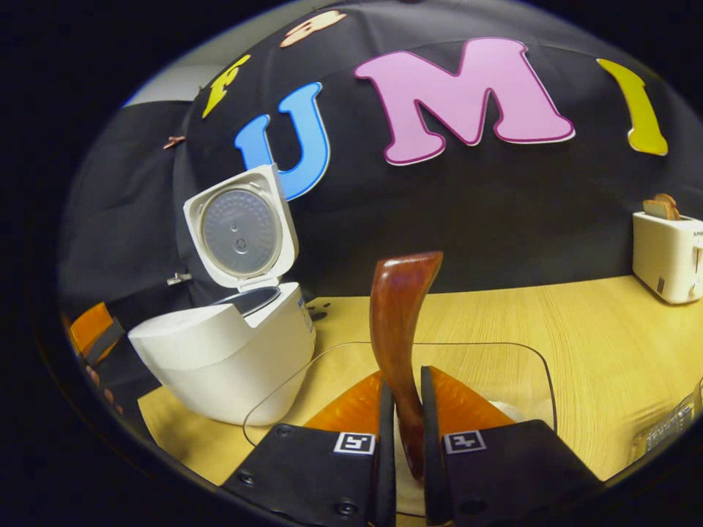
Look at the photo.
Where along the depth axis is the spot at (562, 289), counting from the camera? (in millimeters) about 353 mm
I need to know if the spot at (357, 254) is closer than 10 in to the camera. no
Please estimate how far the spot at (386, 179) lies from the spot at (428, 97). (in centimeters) about 20.9 cm
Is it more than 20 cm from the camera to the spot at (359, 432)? no
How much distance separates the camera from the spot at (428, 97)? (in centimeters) about 31.3 cm
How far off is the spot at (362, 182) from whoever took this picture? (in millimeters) about 468 mm
